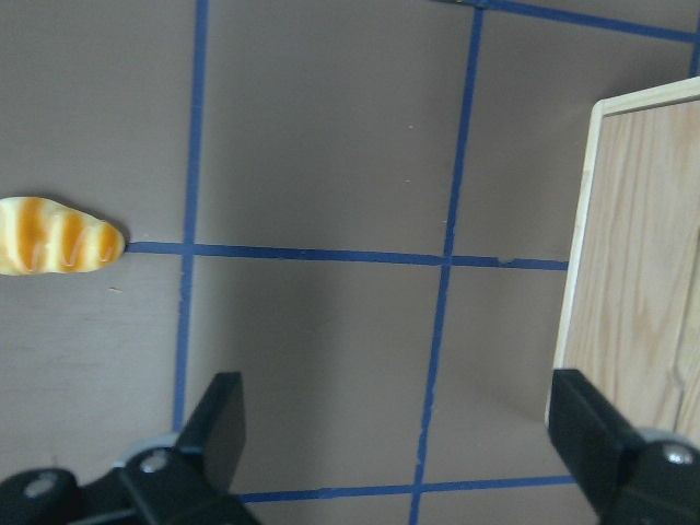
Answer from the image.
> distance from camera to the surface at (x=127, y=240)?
Approximately 42.0 cm.
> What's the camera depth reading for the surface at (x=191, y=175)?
It's 42.3 cm away.
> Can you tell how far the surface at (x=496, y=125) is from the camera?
Around 46.8 cm.
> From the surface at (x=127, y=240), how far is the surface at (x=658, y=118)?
It comes to 43.8 cm.
